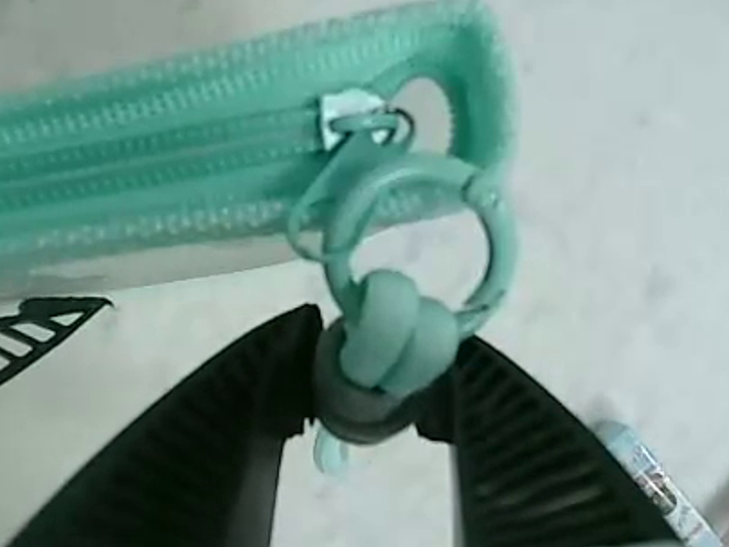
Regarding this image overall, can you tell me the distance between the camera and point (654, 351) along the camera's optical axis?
1.080 ft

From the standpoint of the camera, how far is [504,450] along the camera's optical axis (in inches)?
4.00

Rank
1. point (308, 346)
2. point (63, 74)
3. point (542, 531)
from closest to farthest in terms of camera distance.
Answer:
point (542, 531)
point (308, 346)
point (63, 74)

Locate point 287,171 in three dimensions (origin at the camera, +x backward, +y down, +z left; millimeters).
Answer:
(-114, -14, 11)

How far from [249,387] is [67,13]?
0.743 ft

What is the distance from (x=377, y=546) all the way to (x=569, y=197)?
0.15 metres

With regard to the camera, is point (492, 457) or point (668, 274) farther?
point (668, 274)

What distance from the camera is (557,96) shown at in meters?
0.32

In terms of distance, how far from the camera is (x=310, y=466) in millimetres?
307

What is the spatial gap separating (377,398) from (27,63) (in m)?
0.23

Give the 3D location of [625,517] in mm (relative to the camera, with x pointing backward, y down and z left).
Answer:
(-90, 27, -29)

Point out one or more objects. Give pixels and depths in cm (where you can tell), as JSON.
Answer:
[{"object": "slider", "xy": [353, 117], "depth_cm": 11.2}, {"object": "cord knot", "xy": [378, 333]}, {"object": "green ring", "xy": [411, 234]}]

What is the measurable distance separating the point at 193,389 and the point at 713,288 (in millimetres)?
276

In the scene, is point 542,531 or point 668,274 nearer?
point 542,531

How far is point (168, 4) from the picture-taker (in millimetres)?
298

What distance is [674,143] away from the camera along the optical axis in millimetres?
330

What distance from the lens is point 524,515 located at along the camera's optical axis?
9.1cm

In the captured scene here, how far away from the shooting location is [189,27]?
0.980ft
